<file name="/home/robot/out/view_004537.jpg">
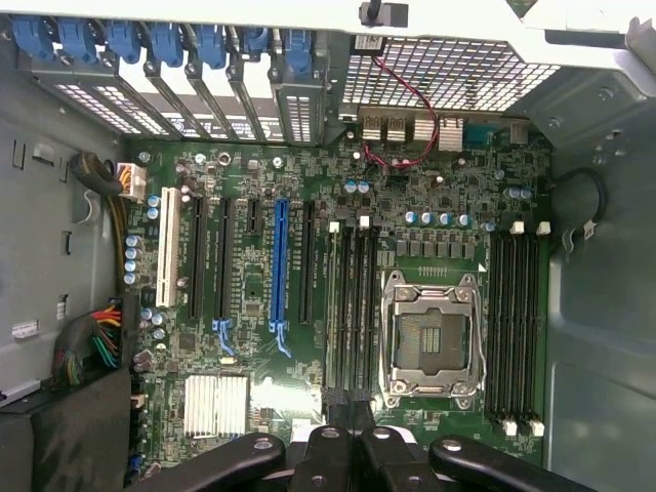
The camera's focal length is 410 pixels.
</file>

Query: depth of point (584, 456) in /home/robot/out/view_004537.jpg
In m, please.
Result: Looks like 0.265 m.
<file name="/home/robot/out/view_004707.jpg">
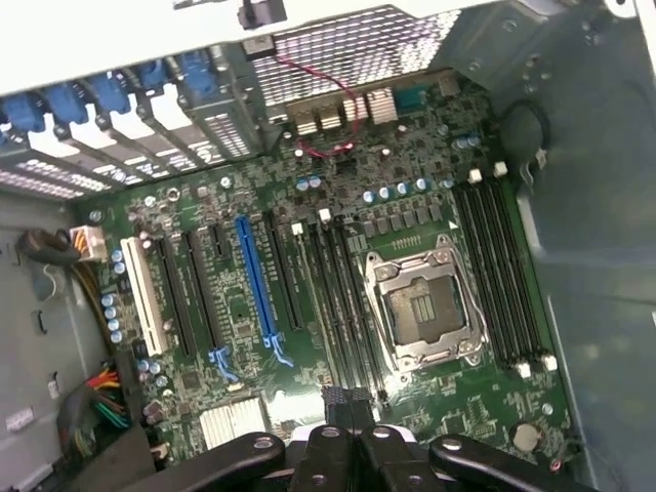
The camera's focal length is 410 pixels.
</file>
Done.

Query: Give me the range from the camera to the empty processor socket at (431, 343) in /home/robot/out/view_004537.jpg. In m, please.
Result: 0.304 m from the camera.
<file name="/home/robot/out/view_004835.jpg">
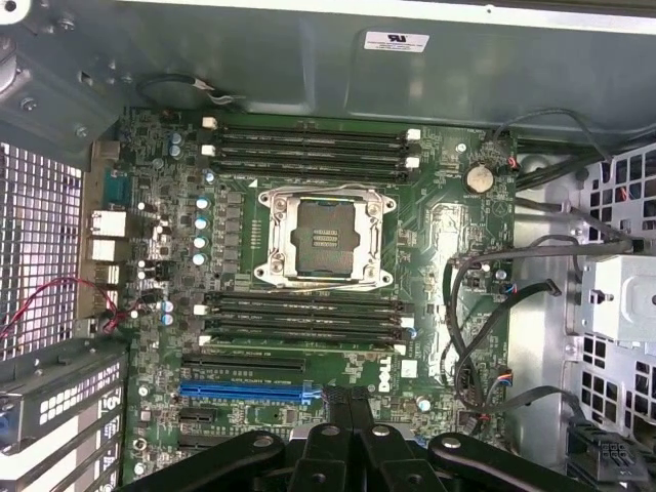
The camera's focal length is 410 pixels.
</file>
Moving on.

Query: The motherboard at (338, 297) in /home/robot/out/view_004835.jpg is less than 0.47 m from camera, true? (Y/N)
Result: Y
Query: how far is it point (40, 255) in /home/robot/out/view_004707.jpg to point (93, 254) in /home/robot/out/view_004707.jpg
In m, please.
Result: approx 0.043 m
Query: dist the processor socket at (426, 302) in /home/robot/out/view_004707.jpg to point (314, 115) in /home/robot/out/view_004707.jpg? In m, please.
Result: Around 0.163 m, point to point.
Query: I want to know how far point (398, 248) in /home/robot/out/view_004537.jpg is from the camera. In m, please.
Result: Maybe 0.303 m.
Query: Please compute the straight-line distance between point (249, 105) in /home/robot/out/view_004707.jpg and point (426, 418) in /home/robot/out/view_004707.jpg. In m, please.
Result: approx 0.257 m
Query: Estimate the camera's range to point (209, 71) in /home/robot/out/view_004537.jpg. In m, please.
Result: I'd estimate 0.198 m.
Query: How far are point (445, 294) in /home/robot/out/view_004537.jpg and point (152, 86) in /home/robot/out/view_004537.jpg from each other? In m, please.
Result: My estimate is 0.236 m.
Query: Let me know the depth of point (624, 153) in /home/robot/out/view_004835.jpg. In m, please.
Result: About 0.294 m from the camera.
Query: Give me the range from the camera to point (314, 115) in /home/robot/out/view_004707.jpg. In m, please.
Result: Its depth is about 0.293 m.
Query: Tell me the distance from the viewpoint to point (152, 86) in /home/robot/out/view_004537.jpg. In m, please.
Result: Depth: 0.211 m.
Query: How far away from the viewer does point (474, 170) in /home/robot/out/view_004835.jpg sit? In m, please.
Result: It's about 0.304 m away.
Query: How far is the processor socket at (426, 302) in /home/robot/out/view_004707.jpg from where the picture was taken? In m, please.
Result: That's 0.305 m.
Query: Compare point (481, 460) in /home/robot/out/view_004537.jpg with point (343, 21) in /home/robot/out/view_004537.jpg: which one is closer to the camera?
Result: Pretty sure it's point (481, 460) in /home/robot/out/view_004537.jpg.
